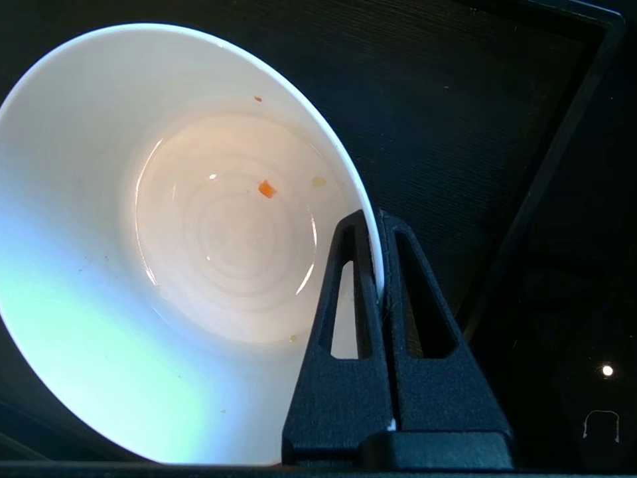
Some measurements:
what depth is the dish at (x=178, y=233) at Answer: 16.6 cm
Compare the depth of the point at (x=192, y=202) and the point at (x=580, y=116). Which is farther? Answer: the point at (x=192, y=202)
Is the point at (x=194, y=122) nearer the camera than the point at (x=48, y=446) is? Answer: yes
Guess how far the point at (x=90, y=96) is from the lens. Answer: 13.0 cm
